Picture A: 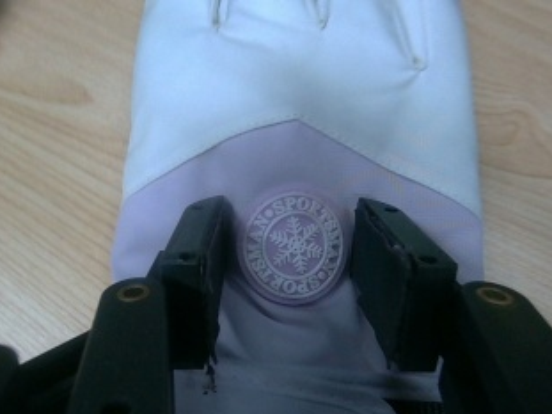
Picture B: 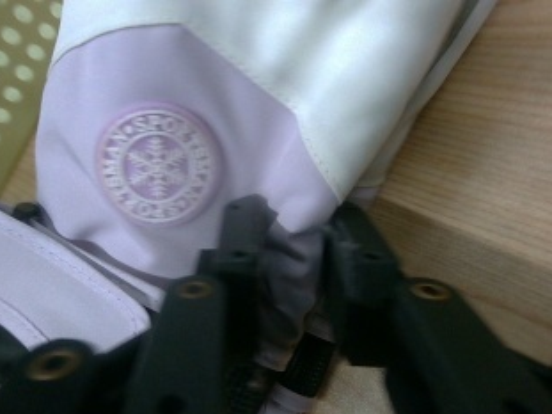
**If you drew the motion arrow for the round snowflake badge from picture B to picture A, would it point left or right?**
Right

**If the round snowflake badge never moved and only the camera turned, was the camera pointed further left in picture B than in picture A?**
No

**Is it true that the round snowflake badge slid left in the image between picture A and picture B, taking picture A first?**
Yes

